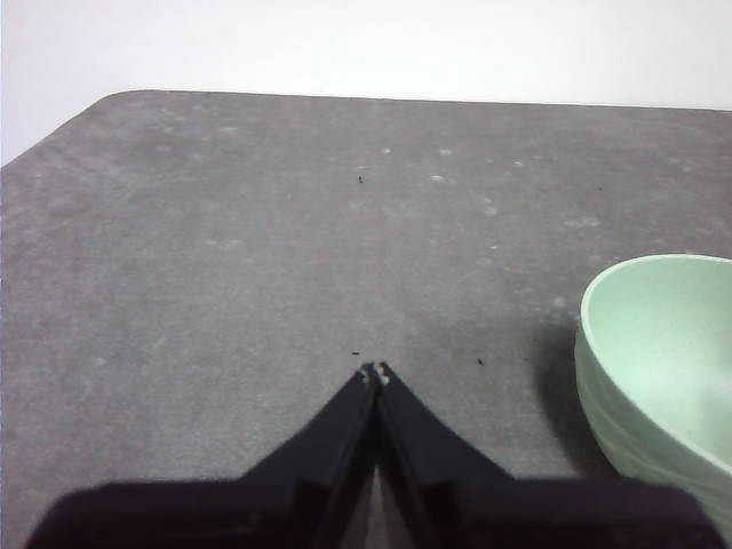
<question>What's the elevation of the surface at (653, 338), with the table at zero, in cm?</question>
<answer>It's 3.3 cm up.</answer>
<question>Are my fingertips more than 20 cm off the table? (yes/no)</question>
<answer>No.</answer>
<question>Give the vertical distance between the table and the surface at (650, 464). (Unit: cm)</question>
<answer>Its height is 5.0 cm.</answer>
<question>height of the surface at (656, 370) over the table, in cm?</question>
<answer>Its height is 1.9 cm.</answer>
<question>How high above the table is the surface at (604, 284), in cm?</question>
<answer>It's 7.3 cm up.</answer>
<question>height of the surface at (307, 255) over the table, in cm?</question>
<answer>Its height is 0.0 cm.</answer>
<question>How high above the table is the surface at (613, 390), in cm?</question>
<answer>It's 6.9 cm up.</answer>
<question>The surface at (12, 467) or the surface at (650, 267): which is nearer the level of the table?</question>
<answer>The surface at (12, 467) is lower.</answer>
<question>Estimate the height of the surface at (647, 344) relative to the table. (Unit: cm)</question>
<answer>Its height is 3.1 cm.</answer>
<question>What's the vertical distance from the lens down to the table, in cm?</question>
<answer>It's 21.2 cm up.</answer>
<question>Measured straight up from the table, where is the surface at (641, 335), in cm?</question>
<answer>It's 3.6 cm up.</answer>
